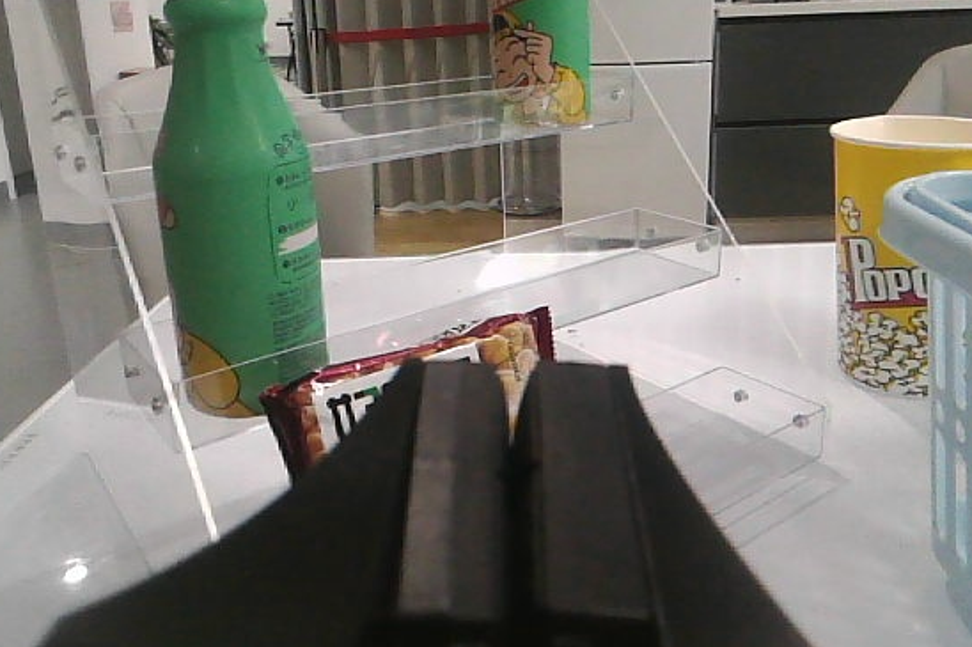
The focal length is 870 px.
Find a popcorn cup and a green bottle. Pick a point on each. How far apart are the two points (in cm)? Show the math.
Popcorn cup: pixel (880, 231), depth ≈ 37.3 cm
Green bottle: pixel (235, 187), depth ≈ 35.7 cm
Offset across the image ≈ 27.1 cm
Depth offset = 37.3 − 35.7 = 1.6 cm
Total distance = √(offset across the image² + depth offset²) = √(27.1² + 1.6²) = 27.1 cm
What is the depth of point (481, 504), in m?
0.086
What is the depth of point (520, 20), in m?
0.540
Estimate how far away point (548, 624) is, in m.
0.069
